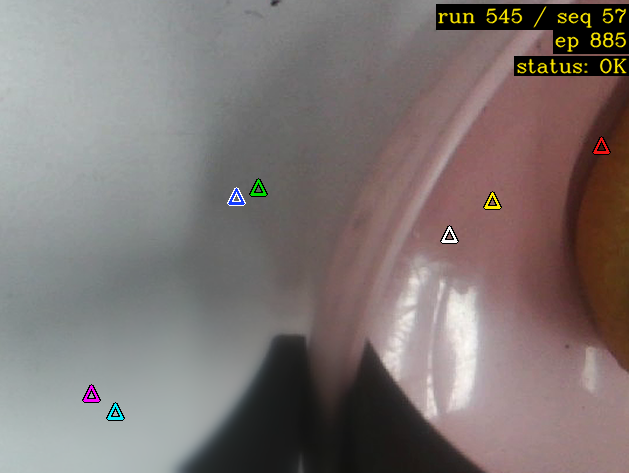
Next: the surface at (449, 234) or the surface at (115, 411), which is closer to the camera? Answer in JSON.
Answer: {"result": "surface at (449, 234)"}
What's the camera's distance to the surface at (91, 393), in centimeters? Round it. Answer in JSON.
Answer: {"result_cm": 13}
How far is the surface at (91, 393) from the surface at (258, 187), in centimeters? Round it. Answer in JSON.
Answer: {"result_cm": 6}
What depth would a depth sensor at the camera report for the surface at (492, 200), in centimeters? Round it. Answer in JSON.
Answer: {"result_cm": 12}
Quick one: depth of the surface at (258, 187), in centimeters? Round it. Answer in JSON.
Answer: {"result_cm": 13}
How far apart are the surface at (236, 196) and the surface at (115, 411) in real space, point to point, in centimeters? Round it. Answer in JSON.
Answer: {"result_cm": 6}
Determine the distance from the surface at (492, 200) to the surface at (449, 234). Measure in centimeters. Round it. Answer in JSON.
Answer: {"result_cm": 1}
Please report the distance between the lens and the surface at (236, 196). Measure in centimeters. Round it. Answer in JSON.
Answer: {"result_cm": 13}
